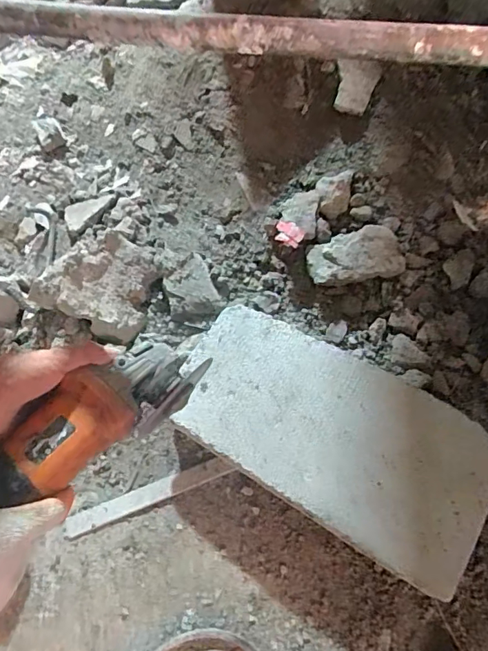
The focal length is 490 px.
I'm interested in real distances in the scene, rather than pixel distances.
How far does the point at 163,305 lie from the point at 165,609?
43.7 centimetres

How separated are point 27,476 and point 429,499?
412 mm

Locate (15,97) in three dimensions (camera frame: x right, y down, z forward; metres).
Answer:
(-0.496, -0.494, 1.052)

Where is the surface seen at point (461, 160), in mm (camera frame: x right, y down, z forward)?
(368, -279, 820)

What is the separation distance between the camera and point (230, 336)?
660 mm

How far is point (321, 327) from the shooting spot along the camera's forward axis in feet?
2.58

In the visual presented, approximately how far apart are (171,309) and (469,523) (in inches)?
19.91

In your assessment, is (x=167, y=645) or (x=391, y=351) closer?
(x=167, y=645)

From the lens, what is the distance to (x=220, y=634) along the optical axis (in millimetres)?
576

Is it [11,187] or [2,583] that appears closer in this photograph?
[2,583]

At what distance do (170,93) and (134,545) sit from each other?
30.91 inches

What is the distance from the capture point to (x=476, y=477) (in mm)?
536

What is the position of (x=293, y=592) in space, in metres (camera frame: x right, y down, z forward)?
(0.061, 0.329, 0.598)

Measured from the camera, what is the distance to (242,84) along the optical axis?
88.8cm

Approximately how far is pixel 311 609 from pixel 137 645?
0.21 m

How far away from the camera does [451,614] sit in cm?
57.4

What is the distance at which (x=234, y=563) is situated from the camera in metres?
0.62

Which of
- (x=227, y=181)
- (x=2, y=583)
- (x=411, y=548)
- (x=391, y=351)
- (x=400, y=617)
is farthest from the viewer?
(x=227, y=181)

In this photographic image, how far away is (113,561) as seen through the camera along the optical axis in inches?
24.65

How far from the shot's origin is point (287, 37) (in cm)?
35.8

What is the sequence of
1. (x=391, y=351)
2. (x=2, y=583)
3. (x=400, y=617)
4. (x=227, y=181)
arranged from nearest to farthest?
(x=2, y=583)
(x=400, y=617)
(x=391, y=351)
(x=227, y=181)

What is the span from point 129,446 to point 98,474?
0.06 meters
